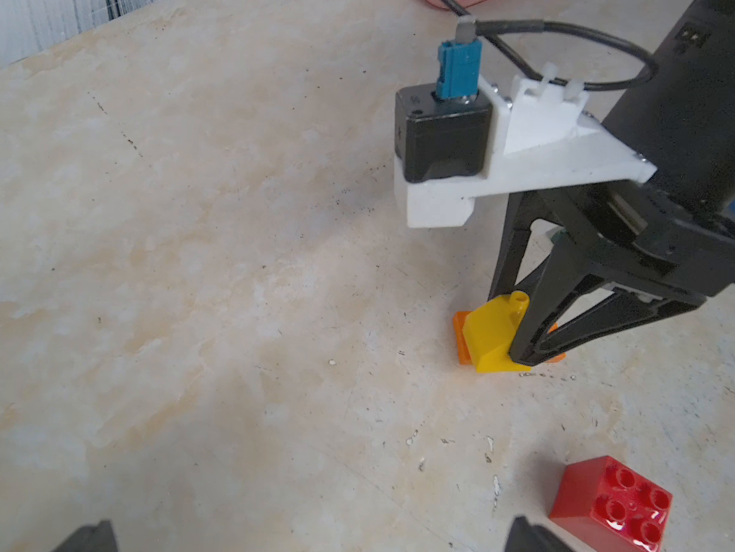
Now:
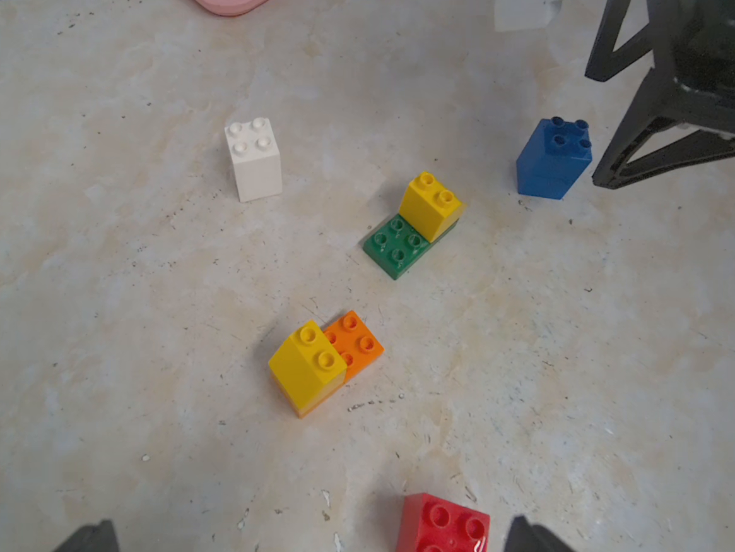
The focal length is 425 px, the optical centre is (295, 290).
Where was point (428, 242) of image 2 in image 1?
hidden
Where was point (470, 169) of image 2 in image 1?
hidden
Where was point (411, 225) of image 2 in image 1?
hidden
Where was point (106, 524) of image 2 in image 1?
on the gripper
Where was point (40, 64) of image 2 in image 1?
[272, 20]
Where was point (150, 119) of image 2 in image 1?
[362, 84]
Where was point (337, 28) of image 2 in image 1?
[548, 36]
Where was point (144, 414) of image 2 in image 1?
[335, 326]
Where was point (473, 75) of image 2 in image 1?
hidden
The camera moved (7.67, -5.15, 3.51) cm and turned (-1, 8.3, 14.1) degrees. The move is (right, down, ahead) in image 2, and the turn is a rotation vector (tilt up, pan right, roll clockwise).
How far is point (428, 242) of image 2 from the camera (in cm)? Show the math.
Match in image 1: hidden, so can't triangulate
Estimated depth ≈ 28.2 cm
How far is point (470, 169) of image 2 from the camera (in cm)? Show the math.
Match in image 1: hidden, so can't triangulate
Estimated depth ≈ 32.1 cm
